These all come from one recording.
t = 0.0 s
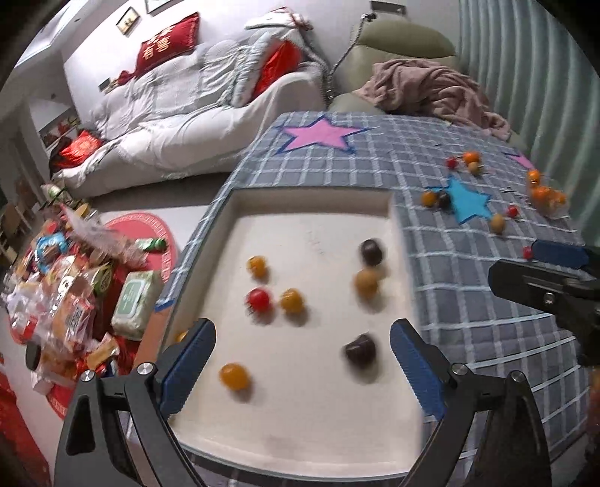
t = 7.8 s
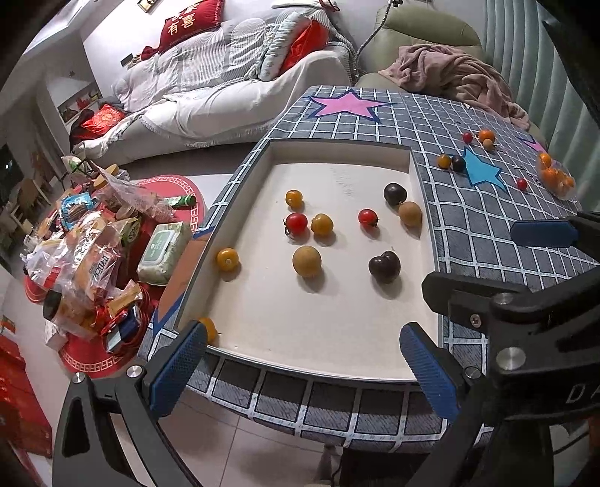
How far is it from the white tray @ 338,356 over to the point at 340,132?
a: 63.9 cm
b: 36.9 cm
b
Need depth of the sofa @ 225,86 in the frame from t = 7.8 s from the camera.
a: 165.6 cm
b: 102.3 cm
b
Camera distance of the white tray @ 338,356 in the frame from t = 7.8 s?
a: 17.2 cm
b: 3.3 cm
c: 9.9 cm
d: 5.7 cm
a
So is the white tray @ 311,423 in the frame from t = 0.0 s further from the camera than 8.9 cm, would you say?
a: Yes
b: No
a
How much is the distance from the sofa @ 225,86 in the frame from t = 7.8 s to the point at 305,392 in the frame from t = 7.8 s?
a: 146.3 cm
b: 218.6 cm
a
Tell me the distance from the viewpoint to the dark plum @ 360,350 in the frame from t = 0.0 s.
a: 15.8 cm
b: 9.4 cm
a
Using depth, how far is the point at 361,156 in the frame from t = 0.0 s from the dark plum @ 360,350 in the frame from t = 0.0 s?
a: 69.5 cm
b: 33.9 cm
b
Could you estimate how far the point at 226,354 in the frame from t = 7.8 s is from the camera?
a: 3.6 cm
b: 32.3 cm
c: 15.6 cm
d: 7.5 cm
c
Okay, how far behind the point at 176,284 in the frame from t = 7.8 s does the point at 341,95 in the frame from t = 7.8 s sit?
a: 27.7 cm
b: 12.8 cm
a
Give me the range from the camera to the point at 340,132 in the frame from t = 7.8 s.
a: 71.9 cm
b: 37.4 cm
b
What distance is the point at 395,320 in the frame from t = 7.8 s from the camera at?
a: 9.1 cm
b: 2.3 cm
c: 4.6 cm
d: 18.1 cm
d
